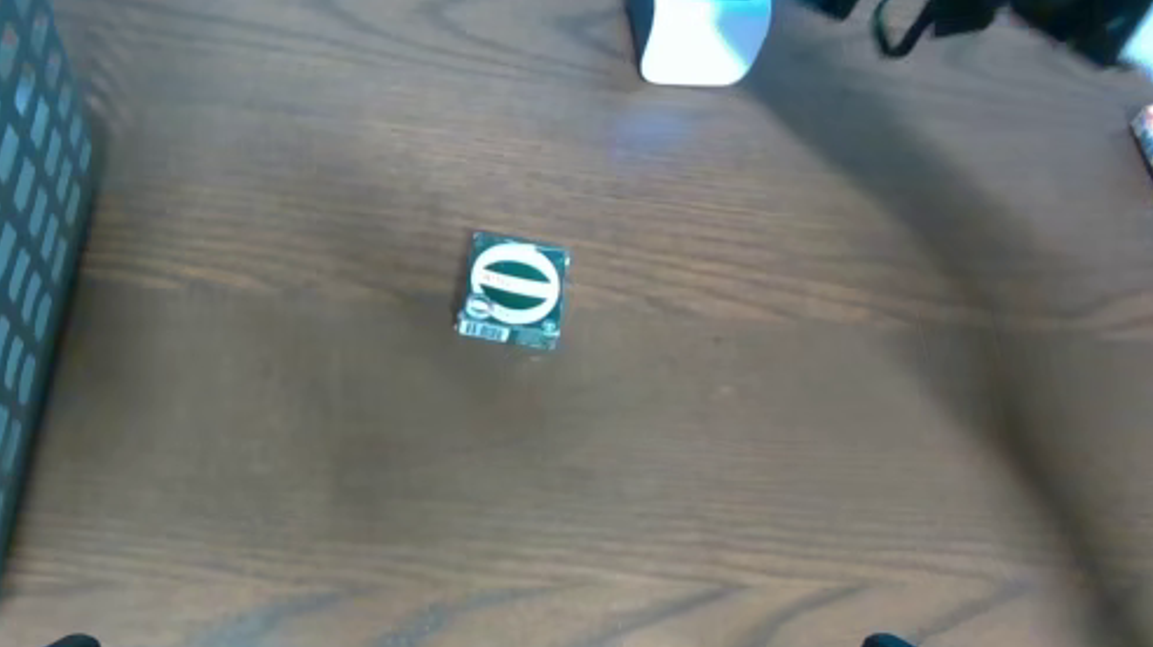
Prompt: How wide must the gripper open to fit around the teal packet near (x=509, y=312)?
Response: Approx. 6.1 cm.

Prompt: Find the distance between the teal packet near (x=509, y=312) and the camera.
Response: Approx. 47.6 cm.

